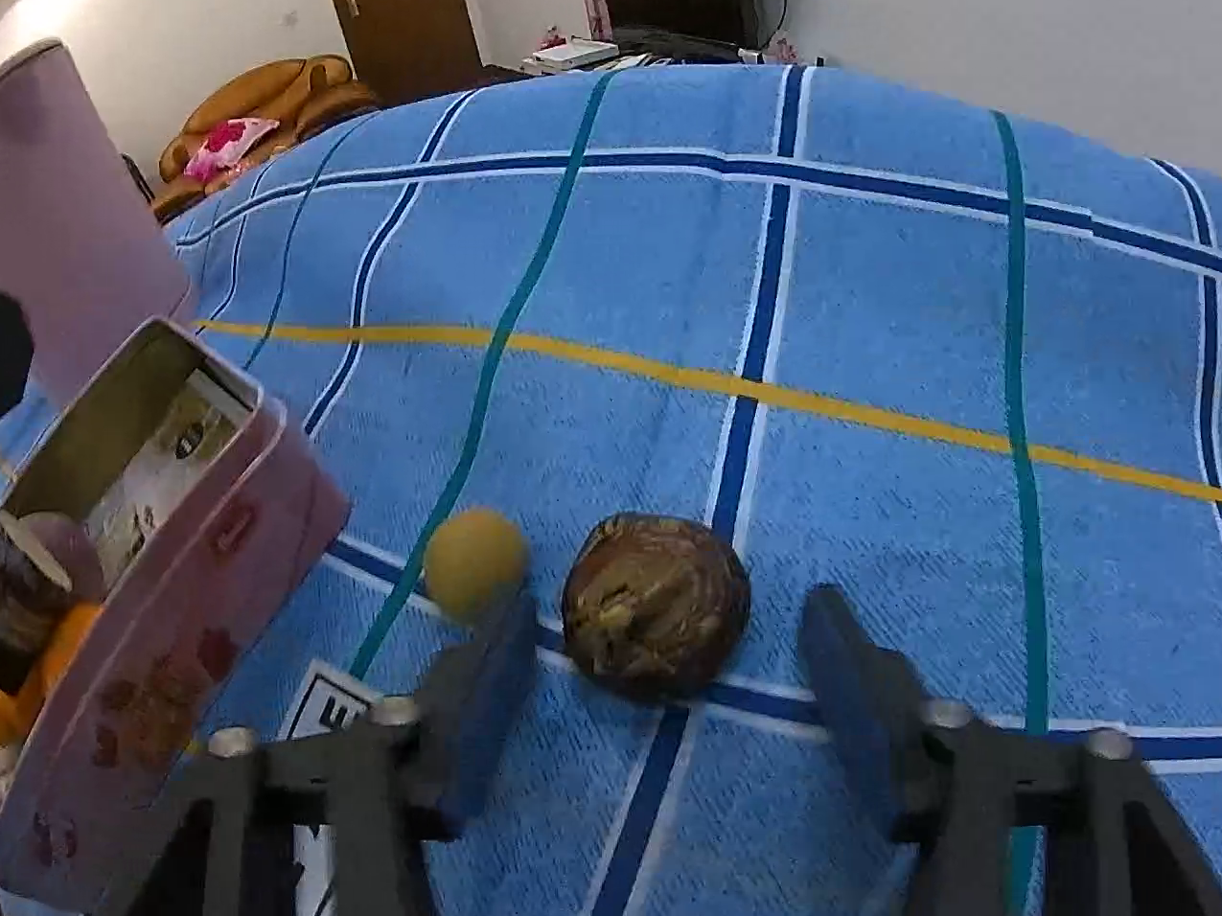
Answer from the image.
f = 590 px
object width the dark brown wrinkled fruit at (657, 595) (centimetres) = 3.7
